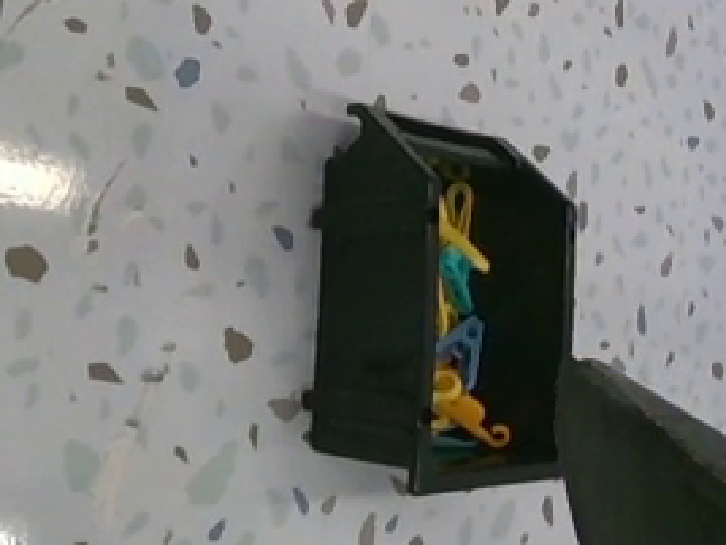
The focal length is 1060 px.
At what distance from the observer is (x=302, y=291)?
20.70 inches

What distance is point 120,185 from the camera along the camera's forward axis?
1.469 ft

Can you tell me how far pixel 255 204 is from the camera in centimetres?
50.3

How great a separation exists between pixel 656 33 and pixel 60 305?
1.721 ft

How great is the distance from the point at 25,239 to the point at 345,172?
16.8 centimetres

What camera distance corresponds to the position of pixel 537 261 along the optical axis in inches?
22.33

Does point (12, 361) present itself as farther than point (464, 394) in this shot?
No

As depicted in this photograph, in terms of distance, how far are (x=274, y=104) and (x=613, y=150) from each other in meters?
0.311

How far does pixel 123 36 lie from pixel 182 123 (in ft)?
0.157

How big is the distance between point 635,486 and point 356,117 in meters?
0.405

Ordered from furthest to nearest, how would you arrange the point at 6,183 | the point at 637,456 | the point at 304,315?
the point at 304,315 → the point at 6,183 → the point at 637,456

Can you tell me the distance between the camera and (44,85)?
1.378 feet

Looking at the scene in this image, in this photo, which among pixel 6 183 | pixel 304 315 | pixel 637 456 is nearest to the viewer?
pixel 637 456

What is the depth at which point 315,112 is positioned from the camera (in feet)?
1.741

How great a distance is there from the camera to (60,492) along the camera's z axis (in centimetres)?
43.0

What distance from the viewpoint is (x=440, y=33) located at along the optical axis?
601 millimetres

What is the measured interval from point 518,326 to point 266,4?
21.5 cm

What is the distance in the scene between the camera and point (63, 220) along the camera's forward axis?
428 mm

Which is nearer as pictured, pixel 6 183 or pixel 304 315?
pixel 6 183

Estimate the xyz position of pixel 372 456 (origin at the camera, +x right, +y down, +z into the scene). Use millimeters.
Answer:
(4, 84, 495)

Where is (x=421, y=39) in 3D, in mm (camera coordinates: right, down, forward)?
(32, -131, 589)

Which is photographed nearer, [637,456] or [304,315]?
[637,456]

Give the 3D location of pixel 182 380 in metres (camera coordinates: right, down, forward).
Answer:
(-0.081, 0.048, 0.474)
